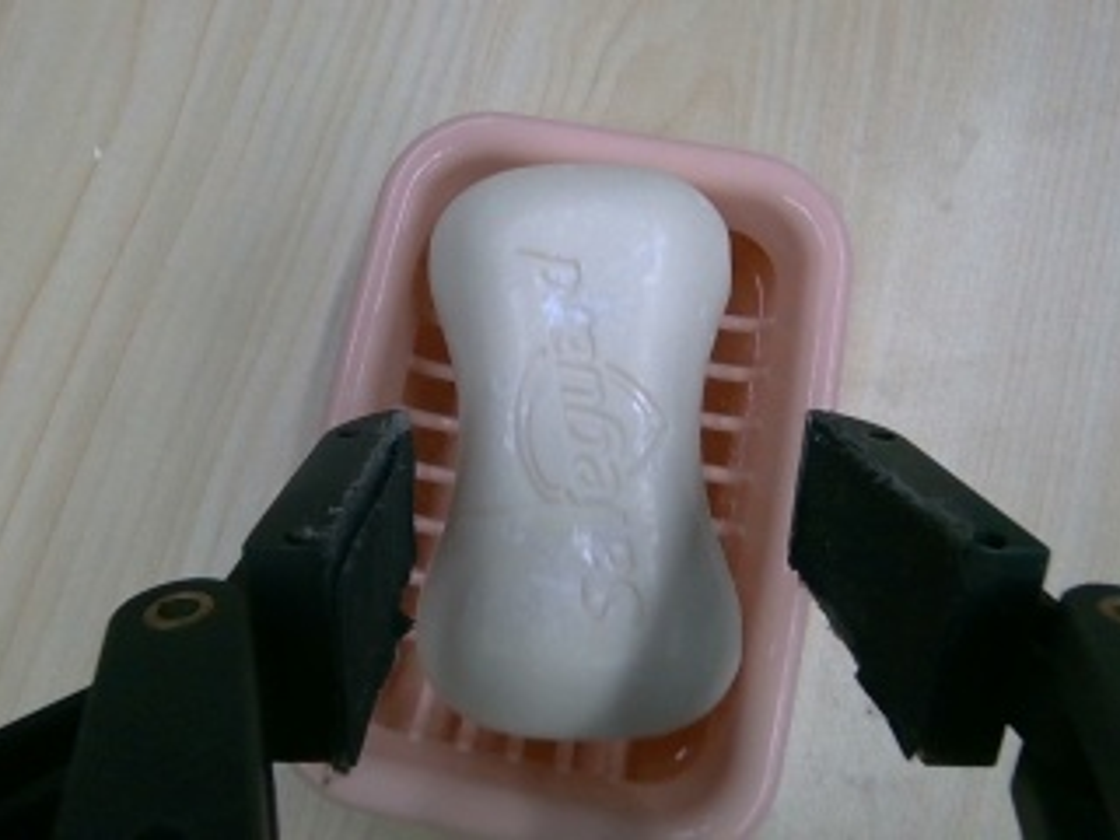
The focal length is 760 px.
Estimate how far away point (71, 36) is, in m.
0.18
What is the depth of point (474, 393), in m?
0.12
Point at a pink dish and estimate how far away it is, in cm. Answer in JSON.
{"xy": [470, 778], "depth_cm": 12.4}
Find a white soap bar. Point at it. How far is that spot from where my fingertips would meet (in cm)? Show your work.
Where the fingertips would meet: at (604, 470), depth ≈ 11.4 cm
White soap bar: at (579, 621), depth ≈ 10.9 cm
Ahead = object depth - fingertip depth = 10.9 - 11.4 = -0.5 cm
Right of the fingertips ≈ -0.4 cm
Down from the fingertips ≈ 2.1 cm
Distance = √(ahead² + right² + down²) = √((-0.5)² + (-0.4)² + 2.1²) = 2.2 cm
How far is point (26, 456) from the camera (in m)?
0.17
